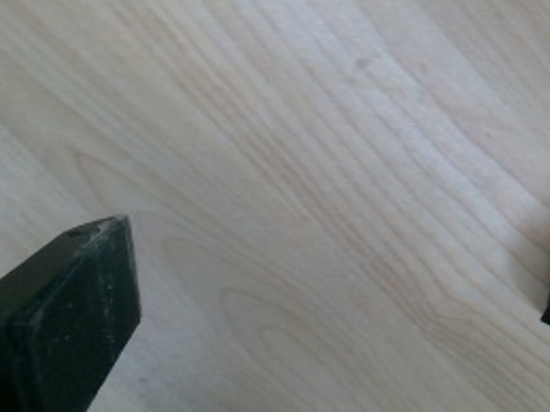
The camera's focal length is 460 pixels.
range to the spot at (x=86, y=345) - 7.4 cm.
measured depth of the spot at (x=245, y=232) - 18.3 cm.
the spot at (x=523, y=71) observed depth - 17.0 cm.
